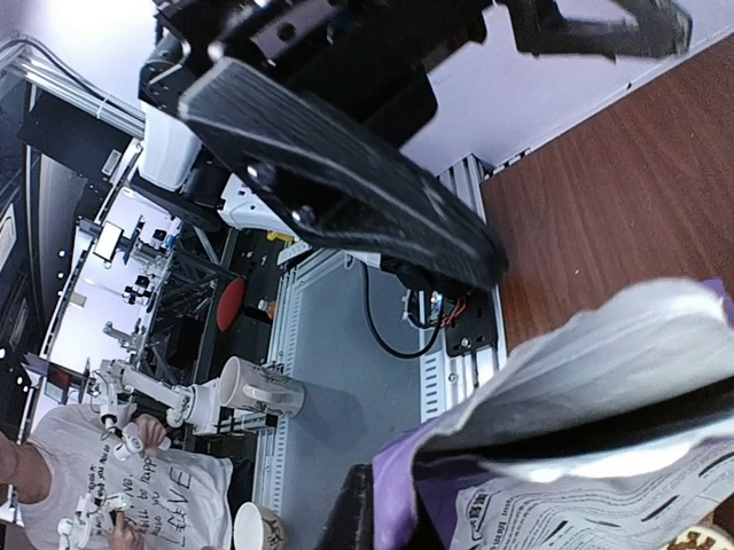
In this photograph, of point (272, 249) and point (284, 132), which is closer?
point (284, 132)

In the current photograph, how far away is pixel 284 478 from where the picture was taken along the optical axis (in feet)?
2.061

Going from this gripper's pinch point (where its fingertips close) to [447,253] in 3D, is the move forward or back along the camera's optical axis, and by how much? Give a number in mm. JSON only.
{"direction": "back", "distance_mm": 20}

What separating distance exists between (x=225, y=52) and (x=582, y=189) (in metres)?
0.432

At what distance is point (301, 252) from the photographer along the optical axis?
35.32 inches

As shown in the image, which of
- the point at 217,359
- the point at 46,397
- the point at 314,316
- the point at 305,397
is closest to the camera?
the point at 305,397

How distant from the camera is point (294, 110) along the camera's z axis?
7.4 cm

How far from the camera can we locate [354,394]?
580 mm

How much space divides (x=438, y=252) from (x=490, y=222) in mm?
466

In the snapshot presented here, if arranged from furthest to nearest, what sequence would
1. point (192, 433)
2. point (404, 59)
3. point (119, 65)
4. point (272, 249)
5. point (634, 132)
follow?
point (272, 249)
point (192, 433)
point (119, 65)
point (634, 132)
point (404, 59)

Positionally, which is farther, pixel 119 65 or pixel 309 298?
pixel 309 298

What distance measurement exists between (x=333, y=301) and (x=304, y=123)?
0.669 meters

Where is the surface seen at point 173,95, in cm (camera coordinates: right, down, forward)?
(-12.0, -10.6, 19.7)

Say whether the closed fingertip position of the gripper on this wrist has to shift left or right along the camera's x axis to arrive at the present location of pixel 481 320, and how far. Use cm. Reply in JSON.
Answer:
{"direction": "right", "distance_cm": 12.7}

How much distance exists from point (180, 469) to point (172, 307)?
283.4 cm

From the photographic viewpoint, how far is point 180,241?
11.015 feet

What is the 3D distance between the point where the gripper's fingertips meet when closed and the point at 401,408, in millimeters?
424

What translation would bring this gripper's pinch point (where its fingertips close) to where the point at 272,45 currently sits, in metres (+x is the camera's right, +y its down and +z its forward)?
(-0.031, -0.122, 0.007)

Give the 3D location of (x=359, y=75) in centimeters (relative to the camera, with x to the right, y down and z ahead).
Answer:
(-0.4, -6.4, 11.5)

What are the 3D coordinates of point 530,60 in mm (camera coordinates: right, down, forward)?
(209, -281, 434)

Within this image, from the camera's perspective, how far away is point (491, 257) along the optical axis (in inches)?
2.52

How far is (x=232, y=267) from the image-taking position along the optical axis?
3.812 metres

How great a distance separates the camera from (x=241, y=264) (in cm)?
389.1

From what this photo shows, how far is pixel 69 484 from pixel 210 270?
291.1 cm

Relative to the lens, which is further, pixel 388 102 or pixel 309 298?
pixel 309 298

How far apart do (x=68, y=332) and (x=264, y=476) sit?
9.394ft

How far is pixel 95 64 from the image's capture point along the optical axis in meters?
0.424
